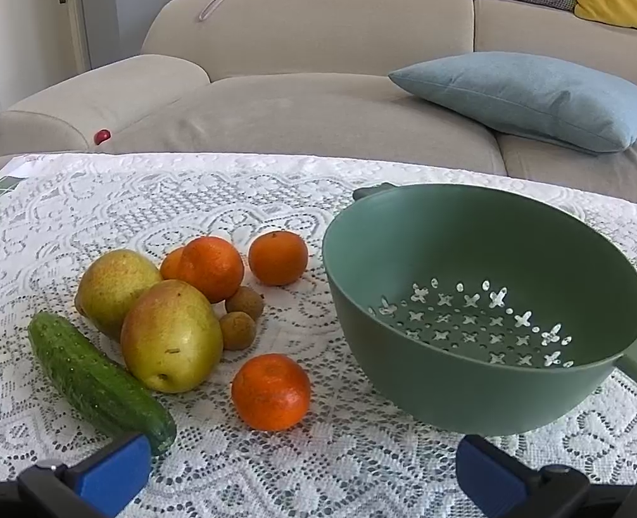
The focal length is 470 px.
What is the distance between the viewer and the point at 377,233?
1.080 feet

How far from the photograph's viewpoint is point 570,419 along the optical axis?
0.840 feet

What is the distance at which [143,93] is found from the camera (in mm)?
1045

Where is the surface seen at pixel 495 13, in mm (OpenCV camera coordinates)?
(491, -702, 1141)

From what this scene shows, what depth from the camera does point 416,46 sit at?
1.19m

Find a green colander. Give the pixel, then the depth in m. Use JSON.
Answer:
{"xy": [489, 379], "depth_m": 0.188}

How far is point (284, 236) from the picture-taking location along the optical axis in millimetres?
374

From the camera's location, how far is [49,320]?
290 mm

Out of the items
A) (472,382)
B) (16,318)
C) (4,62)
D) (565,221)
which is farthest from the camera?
(4,62)

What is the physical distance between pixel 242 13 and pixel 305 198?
40.24 inches

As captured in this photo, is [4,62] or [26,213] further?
[4,62]

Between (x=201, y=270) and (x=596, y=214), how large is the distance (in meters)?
0.47

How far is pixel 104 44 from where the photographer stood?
8.552 feet

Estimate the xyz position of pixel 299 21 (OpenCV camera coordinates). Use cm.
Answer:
(-4.8, -68.7, 124.4)

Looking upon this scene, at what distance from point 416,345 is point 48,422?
23.4 cm

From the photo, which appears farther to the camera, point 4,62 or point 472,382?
point 4,62

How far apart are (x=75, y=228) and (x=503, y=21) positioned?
120.1 centimetres

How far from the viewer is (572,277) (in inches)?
12.07
